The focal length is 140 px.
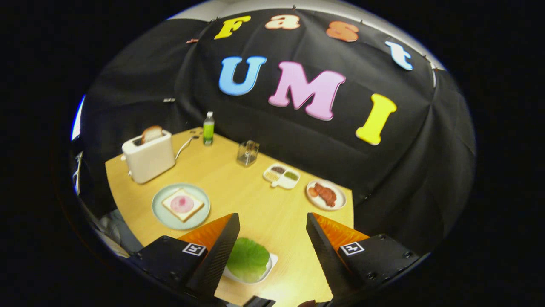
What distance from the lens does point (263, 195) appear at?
0.506 metres

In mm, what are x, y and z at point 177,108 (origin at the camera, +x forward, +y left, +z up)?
(912, 869, 511)

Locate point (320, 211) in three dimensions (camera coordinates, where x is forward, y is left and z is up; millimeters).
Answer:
(482, -167, -231)

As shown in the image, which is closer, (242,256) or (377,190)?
(242,256)

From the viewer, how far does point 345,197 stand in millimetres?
548

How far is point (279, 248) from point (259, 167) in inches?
17.47

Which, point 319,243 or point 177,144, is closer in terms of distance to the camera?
point 319,243

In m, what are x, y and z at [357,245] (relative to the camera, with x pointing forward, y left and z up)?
(0.062, -0.053, -0.064)

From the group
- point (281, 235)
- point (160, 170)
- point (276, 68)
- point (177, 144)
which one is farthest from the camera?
point (177, 144)

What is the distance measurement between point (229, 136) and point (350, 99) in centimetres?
79.1

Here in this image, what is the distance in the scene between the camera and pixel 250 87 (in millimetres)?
702

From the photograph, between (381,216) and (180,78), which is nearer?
(381,216)

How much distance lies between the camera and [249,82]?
689 mm

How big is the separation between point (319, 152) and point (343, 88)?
0.423 meters

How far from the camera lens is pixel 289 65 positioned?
0.576 meters

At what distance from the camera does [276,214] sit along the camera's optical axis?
1.415ft

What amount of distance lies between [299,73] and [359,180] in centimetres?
77.1

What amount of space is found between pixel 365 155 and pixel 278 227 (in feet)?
2.025

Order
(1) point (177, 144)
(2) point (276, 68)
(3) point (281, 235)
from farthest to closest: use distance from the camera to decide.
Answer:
(1) point (177, 144)
(2) point (276, 68)
(3) point (281, 235)

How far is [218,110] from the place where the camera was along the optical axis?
84.9 cm

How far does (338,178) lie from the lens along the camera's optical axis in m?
0.777

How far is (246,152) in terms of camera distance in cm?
65.1

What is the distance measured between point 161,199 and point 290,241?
17.28 inches
